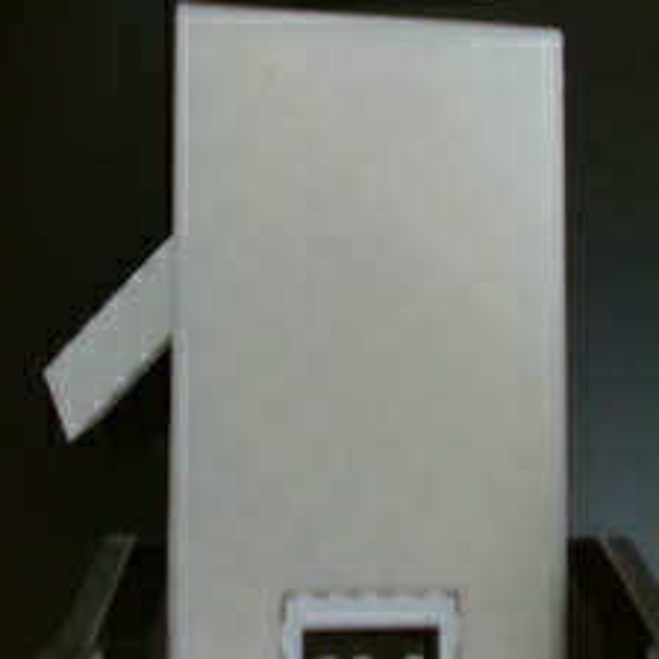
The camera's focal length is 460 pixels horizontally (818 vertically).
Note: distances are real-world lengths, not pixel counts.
How much is the distance from the point at [7, 486] to the point at [625, 92]? No need to be exact. Around 33 cm, point to point.
How much is the distance from the point at [10, 363] to the point at [66, 363]? No need to be exact. Around 5 cm, point to point.
How much is the distance from the point at [89, 372] to the point at [107, 504]? No need to be exact. Around 5 cm, point to point.
